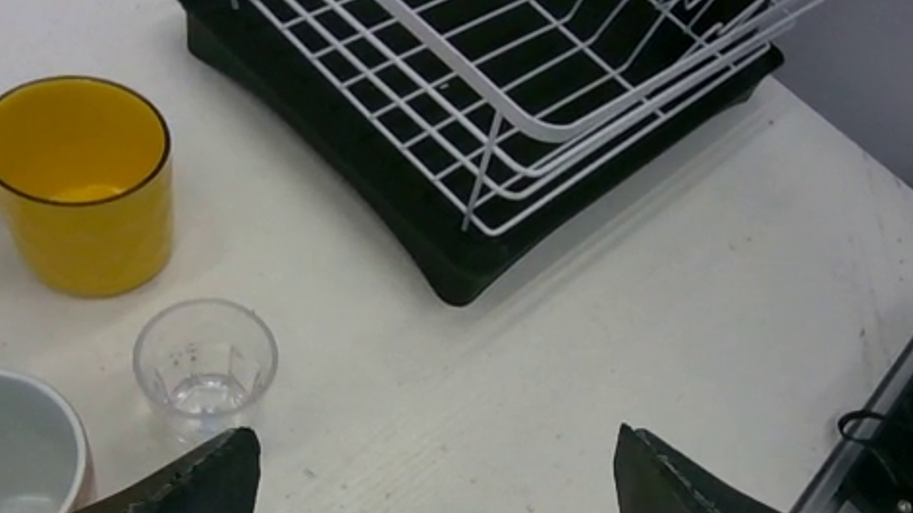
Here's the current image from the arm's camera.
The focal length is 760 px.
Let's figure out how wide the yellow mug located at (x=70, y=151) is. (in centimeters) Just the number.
9
